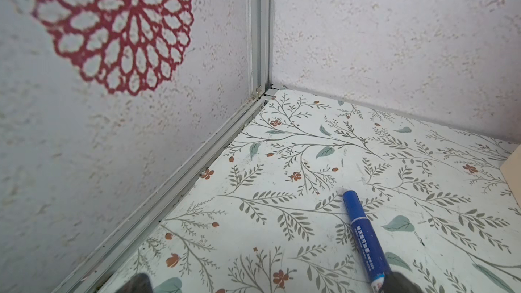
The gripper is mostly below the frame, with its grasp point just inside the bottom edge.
> Which direction and how far sideways to align the fingertips with the blue marker located at (377,268)?
87 mm to the right
> Distance from the jaw tips to the blue marker located at (377,268) along the approach axis?
Roughly 71 mm
